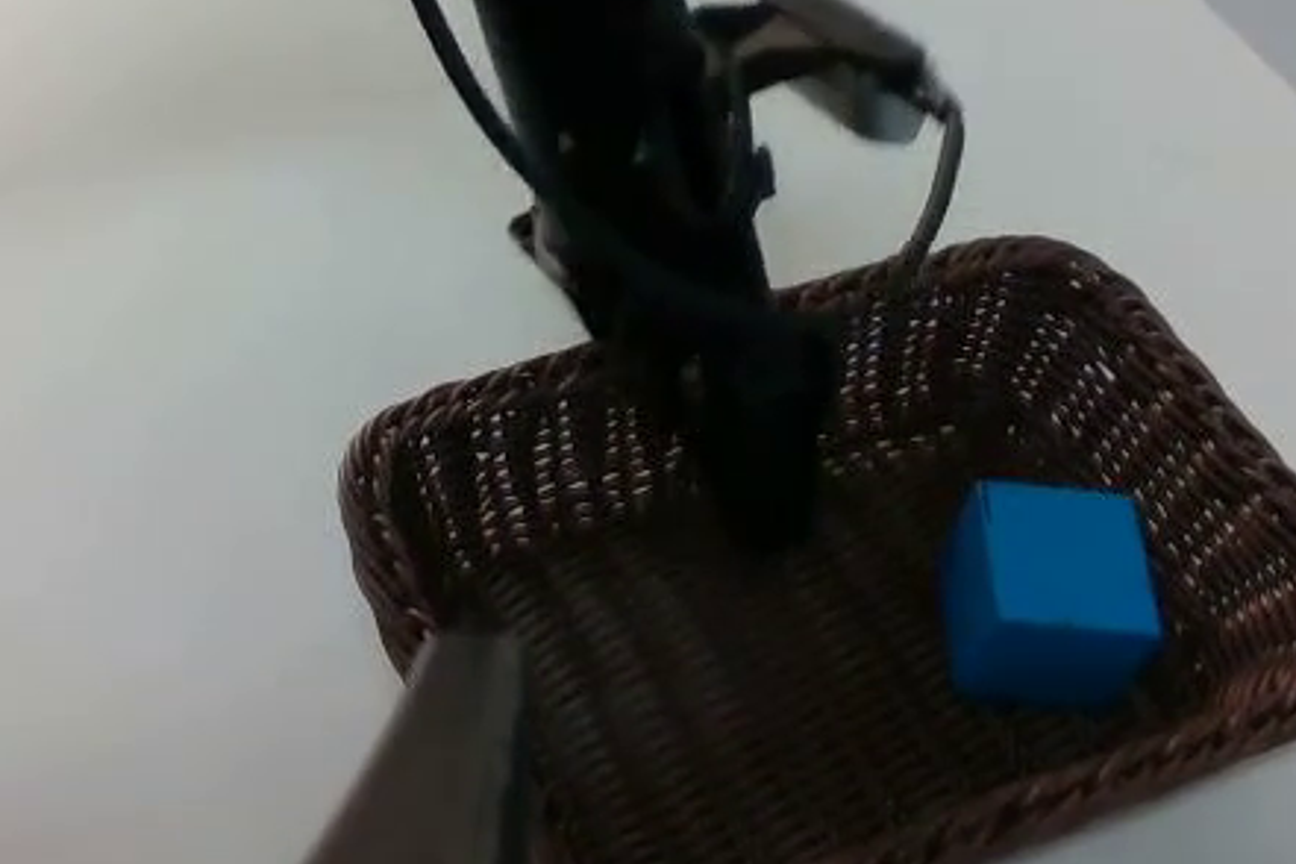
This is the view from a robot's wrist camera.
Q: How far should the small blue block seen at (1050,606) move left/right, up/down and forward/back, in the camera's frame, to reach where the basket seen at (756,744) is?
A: left: 8.5 cm, down: 4.8 cm, forward: 2.1 cm
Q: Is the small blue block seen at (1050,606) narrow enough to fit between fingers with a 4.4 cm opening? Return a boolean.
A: false
